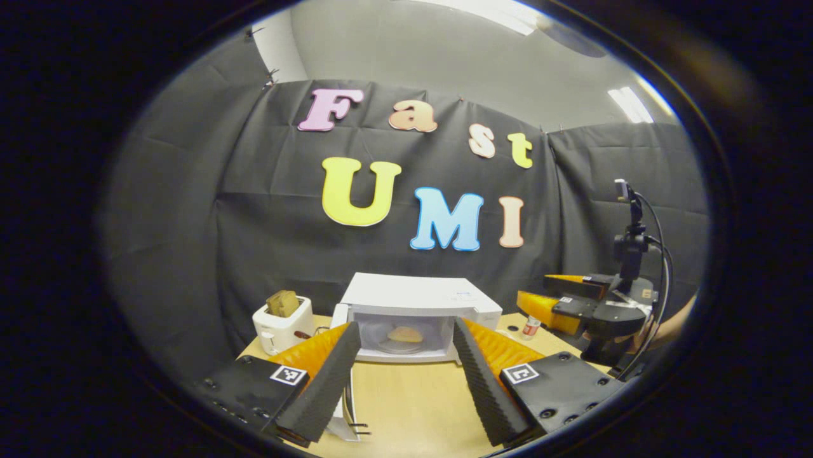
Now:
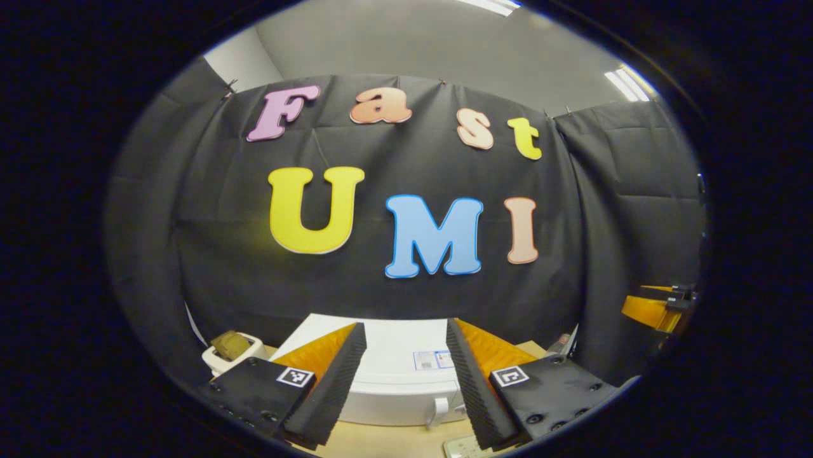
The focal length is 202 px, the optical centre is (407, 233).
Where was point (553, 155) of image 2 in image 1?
[542, 165]
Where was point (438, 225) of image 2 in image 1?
[451, 212]
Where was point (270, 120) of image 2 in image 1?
[320, 115]
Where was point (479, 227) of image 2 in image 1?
[480, 216]
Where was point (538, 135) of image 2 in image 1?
[531, 148]
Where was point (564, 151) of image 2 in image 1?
[551, 162]
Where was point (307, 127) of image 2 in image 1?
[353, 126]
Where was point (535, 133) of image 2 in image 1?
[529, 147]
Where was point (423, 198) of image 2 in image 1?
[441, 191]
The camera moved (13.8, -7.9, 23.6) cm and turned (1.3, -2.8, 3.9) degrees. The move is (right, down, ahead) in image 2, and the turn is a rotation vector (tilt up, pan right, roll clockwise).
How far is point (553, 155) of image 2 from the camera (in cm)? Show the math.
In image 1: (542, 165)
Lens distortion: too large to triangulate
Depth ≈ 82.7 cm
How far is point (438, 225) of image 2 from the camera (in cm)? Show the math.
In image 1: (451, 212)
Lens distortion: small
With the camera's turn undone = (451, 212) rotated by (-1.3, 2.8, -3.9) degrees = (460, 213)
Shift in x = 460 − 438 = 22 px
Pixels from centre = 460 − 407 = 53 px
Depth = (focal length × move right − pixels from centre × move ahead) / shift = (202 × 13.8 − 53 × 23.6) / 22 = (2787.6 − 1250.8) / 22 = 1536.8 / 22 = 69.9 cm
